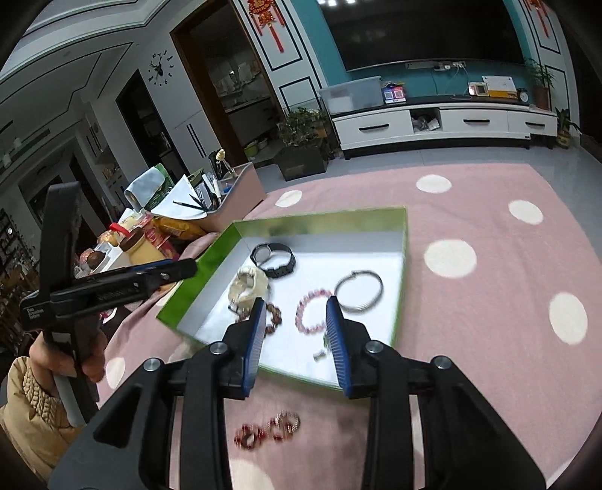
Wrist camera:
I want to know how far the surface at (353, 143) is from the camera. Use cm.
~166.8 centimeters.

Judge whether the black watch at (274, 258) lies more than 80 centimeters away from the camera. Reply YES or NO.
NO.

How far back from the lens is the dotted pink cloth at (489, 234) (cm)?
~24.4 centimeters.

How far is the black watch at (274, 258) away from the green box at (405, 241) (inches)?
~8.9 inches.

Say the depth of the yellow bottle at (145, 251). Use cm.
~39.0 centimeters.

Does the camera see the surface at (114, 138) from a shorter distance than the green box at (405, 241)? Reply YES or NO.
NO.

